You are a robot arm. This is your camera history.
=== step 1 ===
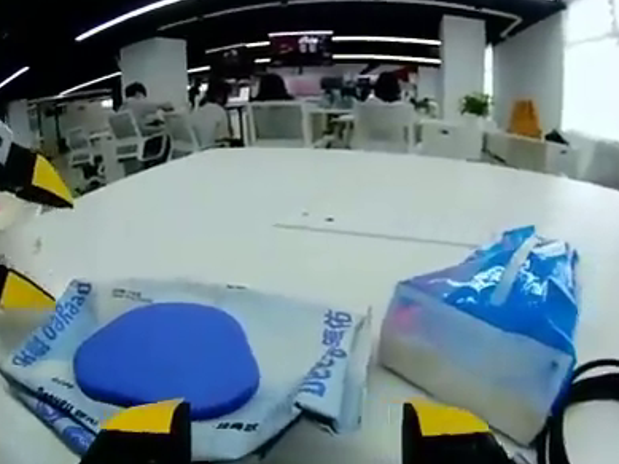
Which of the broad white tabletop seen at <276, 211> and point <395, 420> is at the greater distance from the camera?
the broad white tabletop seen at <276, 211>
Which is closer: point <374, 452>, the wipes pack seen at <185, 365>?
point <374, 452>
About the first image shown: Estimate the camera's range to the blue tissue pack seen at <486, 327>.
5.1 inches
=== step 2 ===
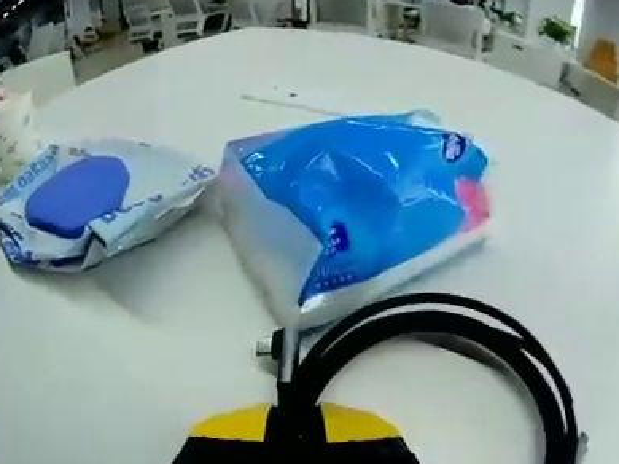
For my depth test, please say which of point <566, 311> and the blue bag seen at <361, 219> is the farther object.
point <566, 311>
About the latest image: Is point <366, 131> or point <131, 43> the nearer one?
point <366, 131>
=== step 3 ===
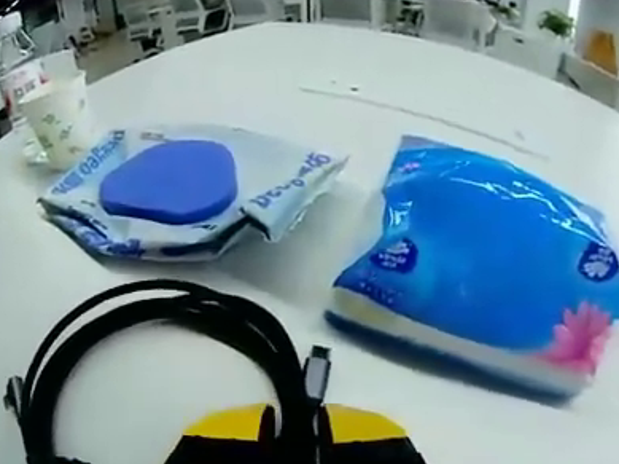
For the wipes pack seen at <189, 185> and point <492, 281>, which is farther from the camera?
the wipes pack seen at <189, 185>
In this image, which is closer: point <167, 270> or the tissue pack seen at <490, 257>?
the tissue pack seen at <490, 257>
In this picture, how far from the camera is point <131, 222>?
7.1 inches
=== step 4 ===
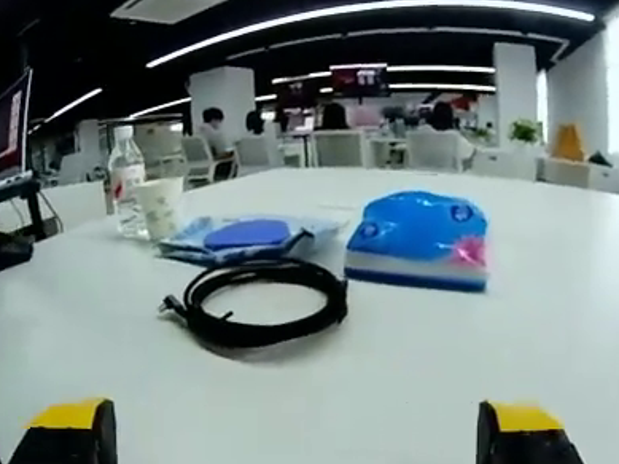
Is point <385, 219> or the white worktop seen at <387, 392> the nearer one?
the white worktop seen at <387, 392>
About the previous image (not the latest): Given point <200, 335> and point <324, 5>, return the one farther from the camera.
point <324, 5>
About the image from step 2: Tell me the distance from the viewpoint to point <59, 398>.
4.3 inches
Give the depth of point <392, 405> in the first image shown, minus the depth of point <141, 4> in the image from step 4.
-109.4 inches
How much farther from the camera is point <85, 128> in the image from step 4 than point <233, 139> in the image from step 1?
69.0 inches
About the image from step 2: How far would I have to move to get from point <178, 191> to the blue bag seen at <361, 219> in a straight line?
4.2 inches
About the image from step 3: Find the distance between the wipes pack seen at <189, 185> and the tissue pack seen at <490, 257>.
6.6 inches
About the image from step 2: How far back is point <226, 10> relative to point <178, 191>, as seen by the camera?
102.6 inches
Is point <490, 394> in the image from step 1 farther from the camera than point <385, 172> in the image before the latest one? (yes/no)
no
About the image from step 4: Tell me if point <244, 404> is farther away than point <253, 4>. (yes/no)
no
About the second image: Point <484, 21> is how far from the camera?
76.5 inches
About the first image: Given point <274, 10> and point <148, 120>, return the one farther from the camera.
point <274, 10>
